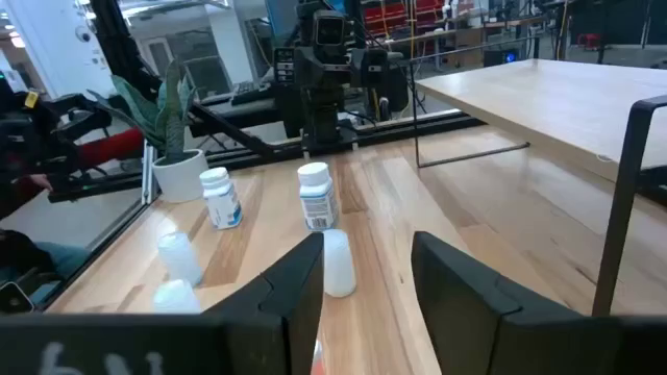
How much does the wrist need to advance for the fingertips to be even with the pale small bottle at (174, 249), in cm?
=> 22.7
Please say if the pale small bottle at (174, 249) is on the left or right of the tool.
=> left
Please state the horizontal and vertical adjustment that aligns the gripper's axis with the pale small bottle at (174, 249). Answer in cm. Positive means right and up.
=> [-18.8, -13.5]
